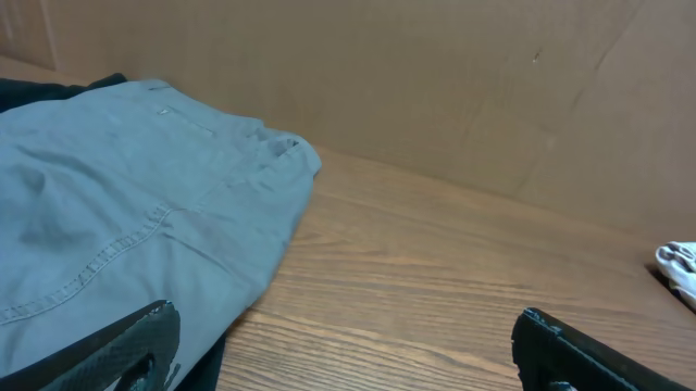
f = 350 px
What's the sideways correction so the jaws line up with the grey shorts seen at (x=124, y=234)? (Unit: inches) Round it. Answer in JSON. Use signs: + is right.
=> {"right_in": -6}
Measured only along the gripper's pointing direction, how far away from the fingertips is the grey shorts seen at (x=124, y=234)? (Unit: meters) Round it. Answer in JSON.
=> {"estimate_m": 0.14}
